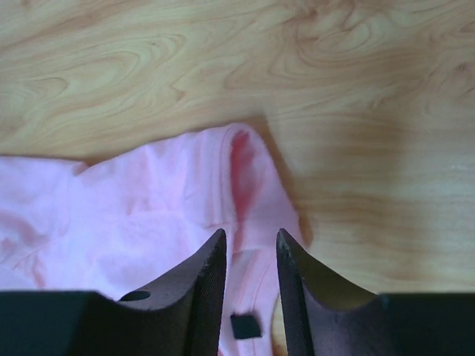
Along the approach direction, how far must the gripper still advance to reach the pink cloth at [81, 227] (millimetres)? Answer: The axial distance from the jaws to the pink cloth at [81, 227] is 46 millimetres.
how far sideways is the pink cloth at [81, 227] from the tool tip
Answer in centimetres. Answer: The left-right offset of the pink cloth at [81, 227] with respect to the end effector is 12.3 centimetres left.
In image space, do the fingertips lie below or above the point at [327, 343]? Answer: In the camera image, the fingertips are above the point at [327, 343].
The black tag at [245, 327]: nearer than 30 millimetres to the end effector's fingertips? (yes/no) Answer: No
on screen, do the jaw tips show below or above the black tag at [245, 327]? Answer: In the 2D image, the jaw tips are above the black tag at [245, 327].
